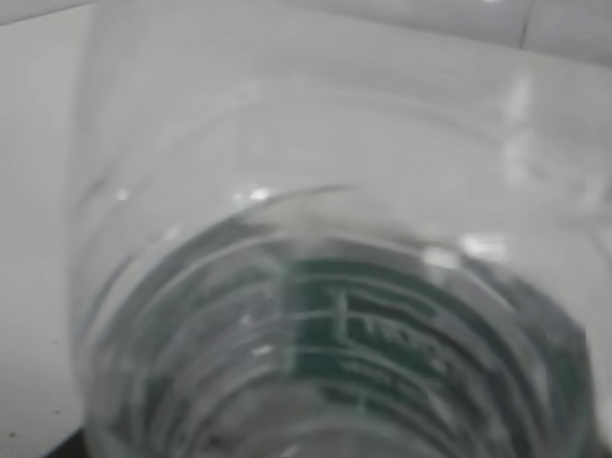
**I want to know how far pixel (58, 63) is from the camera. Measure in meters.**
0.407 m

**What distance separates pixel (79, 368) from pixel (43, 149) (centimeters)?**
15.7 cm

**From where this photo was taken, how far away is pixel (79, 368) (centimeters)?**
17.9 cm

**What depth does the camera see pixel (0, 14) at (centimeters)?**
47.0 cm

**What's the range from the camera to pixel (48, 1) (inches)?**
20.4 in

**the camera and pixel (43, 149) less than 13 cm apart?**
nope

